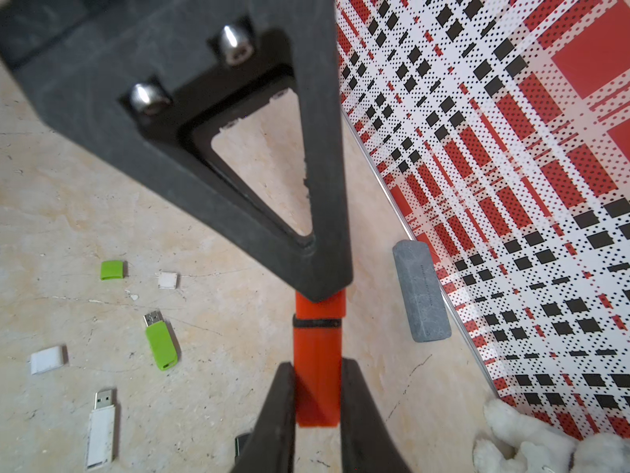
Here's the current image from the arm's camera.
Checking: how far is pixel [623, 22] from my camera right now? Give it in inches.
11.9 inches.
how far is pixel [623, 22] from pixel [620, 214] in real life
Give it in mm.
214 millimeters.
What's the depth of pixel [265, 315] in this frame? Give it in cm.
34.0 centimeters.
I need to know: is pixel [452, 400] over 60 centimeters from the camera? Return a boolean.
False
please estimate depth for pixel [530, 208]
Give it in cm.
42.2 centimeters.
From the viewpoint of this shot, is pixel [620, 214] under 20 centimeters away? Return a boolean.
False
